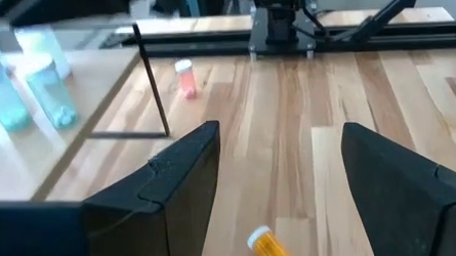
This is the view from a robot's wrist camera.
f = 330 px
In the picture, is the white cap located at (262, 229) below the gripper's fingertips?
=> Yes.
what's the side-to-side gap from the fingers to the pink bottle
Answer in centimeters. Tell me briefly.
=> I'd say 12.9 centimeters left.
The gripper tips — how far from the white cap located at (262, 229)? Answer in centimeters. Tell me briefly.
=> I estimate 25.0 centimeters.
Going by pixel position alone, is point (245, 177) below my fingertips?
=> Yes.
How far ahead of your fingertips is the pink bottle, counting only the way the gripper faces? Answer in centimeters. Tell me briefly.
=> Close to 40.9 centimeters.
